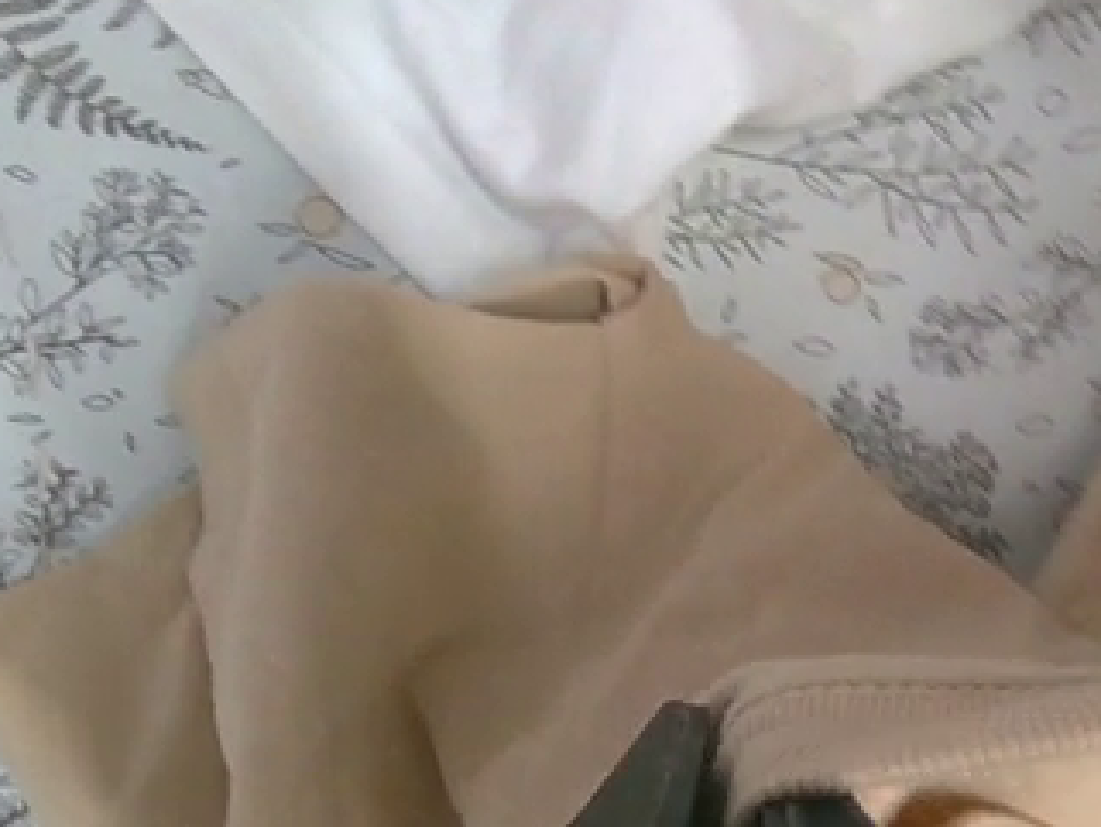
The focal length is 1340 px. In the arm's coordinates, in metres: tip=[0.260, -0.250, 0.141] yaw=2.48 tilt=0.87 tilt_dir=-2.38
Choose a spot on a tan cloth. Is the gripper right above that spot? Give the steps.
Tan cloth: pixel (320, 691)
Where the gripper would land: (712, 737)
Error right in the picture ~ -0.053 m
Error up in the picture ~ -0.003 m
Picture right, in the arm's axes = (cos(yaw), sin(yaw)) = (cos(2.48), sin(2.48)) = (-0.789, 0.614)
Picture up, in the arm's axes = (-sin(yaw), cos(yaw)) = (-0.614, -0.789)
Move = error right * picture right + error up * picture up = -0.053 * (-0.789, 0.614) + (-0.003) * (-0.614, -0.789) = (0.044, -0.030) m
Target = tip + move = (0.260, -0.250) + (0.044, -0.030) = (0.304, -0.280) m
Length of the move = sqrt(0.044**2 + (-0.030)**2) = 0.053 m
Lined up (within 0.02 m)? 0.053 >= 0.02, so no
